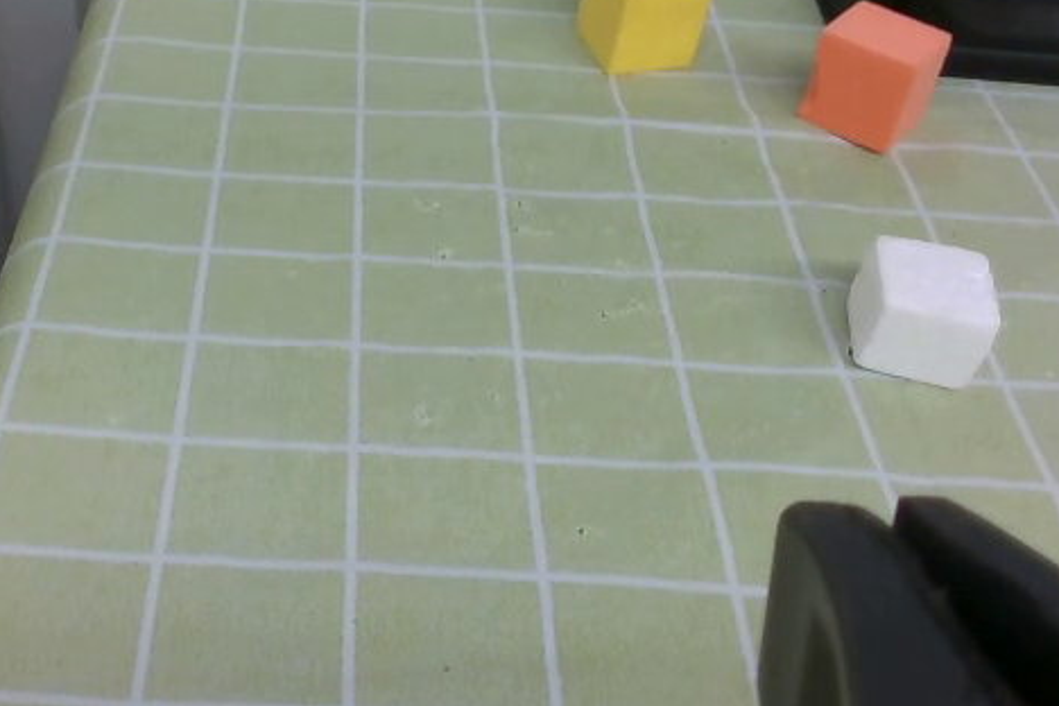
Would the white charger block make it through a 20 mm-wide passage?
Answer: no
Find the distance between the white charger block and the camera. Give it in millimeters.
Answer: around 408 mm
